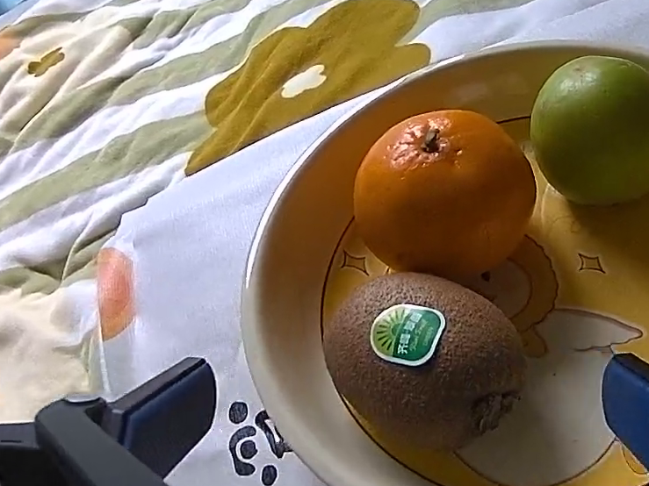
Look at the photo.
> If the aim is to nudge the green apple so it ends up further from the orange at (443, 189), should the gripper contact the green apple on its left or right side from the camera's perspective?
left
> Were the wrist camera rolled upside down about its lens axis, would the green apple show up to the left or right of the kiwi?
left
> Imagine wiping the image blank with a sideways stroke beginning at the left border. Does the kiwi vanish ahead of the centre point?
no
